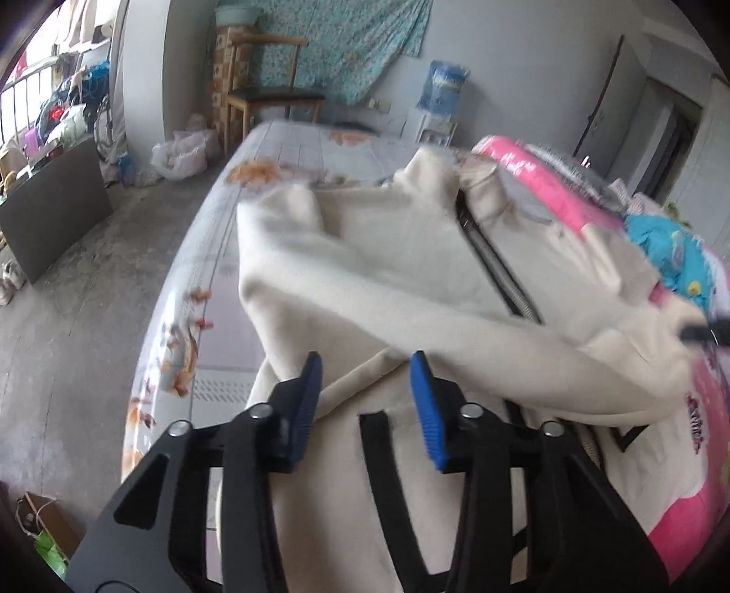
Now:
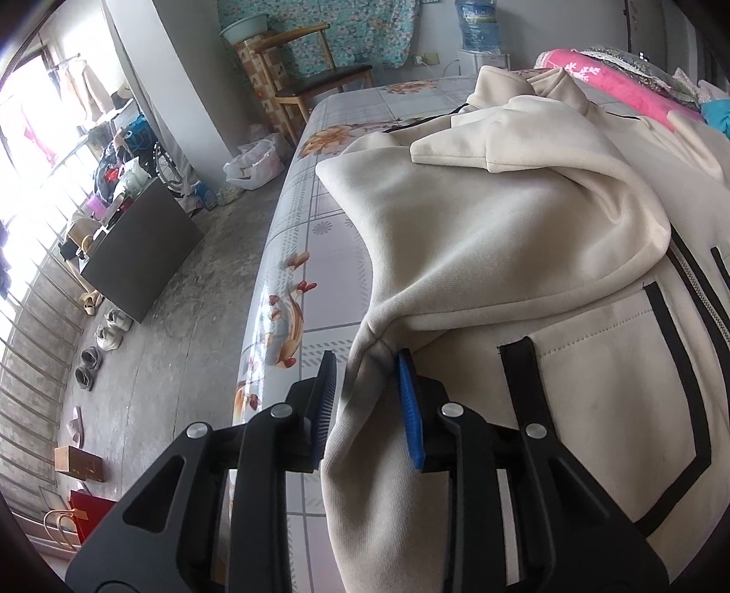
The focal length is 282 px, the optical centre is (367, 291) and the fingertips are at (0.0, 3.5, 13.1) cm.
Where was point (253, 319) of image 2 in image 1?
[151, 339]
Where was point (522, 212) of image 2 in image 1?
[404, 305]
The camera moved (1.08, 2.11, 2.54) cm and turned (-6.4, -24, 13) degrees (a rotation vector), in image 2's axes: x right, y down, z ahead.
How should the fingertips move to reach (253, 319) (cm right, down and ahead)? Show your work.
Same point in image 1: (151, 339)
Lens distortion: too large to triangulate
Estimated depth ≈ 17.9 cm
Right of the camera ≈ -7.7 cm
Down from the camera ≈ 1.9 cm
From the fingertips = (right, down, depth) − fingertips = (-7.7, 1.9, 17.9) − (0.0, 3.5, 13.1) = (-7.7, -1.6, 4.8) cm
Would the fingertips close on that exact spot? no
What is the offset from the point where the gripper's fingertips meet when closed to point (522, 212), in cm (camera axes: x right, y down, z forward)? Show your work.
Same point in image 1: (404, 305)
Lens distortion: too large to triangulate
Estimated depth ≈ 14.0 cm
Right of the camera ≈ 9.0 cm
Down from the camera ≈ -4.5 cm
From the fingertips = (right, down, depth) − fingertips = (9.0, -4.5, 14.0) − (0.0, 3.5, 13.1) = (9.0, -8.0, 0.9) cm
Would the fingertips close on that exact spot? no
